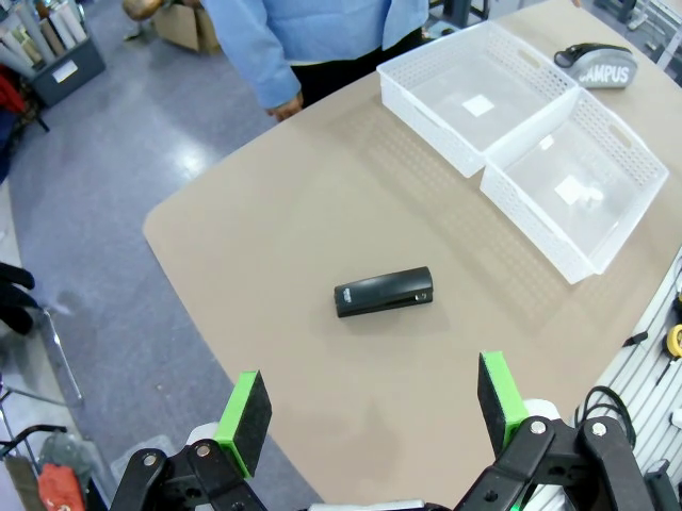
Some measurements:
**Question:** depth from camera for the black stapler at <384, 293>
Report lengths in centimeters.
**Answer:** 43.6 centimeters

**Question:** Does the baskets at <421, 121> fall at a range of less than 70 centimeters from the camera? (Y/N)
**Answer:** Y

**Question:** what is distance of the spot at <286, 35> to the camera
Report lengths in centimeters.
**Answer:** 61.7 centimeters

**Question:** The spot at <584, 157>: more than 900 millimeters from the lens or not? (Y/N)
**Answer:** N

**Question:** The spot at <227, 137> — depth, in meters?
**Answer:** 1.768 meters

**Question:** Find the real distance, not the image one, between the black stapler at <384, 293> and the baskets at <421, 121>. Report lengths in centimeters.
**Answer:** 27.2 centimeters

